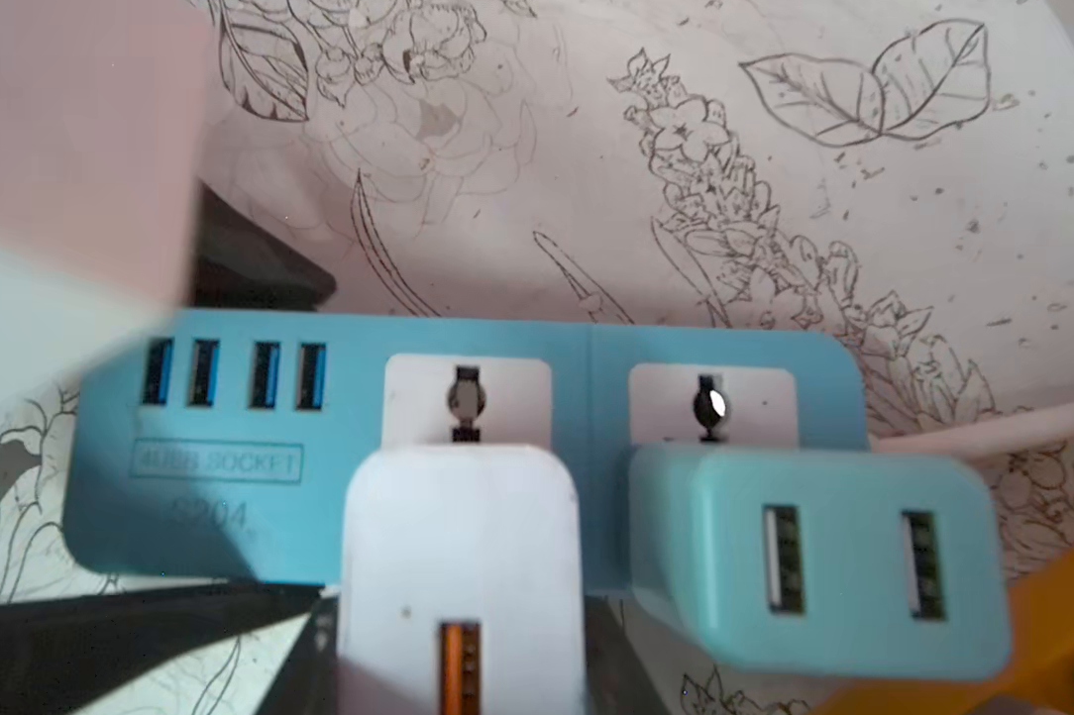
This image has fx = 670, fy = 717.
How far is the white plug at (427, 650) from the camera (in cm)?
7.4
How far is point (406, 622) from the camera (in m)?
0.075
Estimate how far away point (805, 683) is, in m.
0.153
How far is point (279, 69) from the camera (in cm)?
21.5
